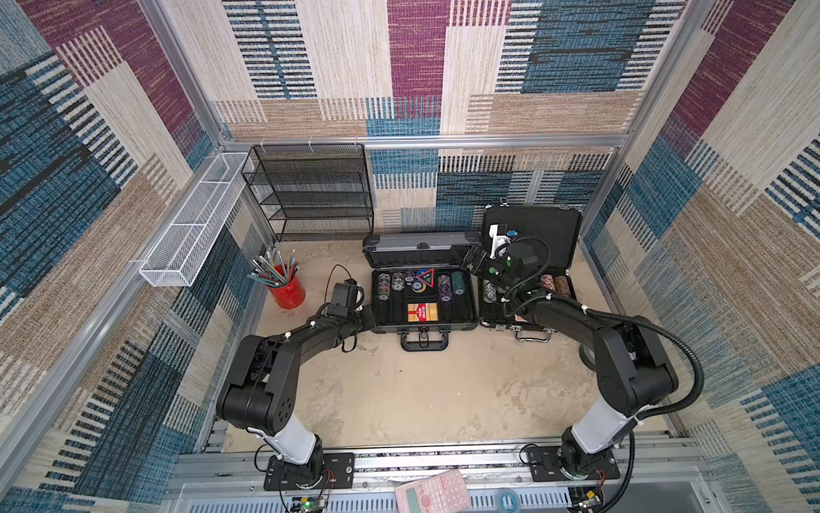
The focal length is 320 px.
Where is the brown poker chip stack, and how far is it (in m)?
(563, 291), 1.013 m
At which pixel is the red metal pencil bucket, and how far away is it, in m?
(291, 295), 0.979 m
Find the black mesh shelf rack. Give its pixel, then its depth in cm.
(307, 192), 112.1 cm
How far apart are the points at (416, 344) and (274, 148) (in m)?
0.698
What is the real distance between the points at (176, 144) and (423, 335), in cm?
79.4
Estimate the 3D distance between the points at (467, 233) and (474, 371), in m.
0.384
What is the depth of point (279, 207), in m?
1.135
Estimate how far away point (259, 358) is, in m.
0.523
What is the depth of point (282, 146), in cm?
93.7
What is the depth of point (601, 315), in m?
0.560
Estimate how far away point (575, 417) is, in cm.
82.0
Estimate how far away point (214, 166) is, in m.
0.880
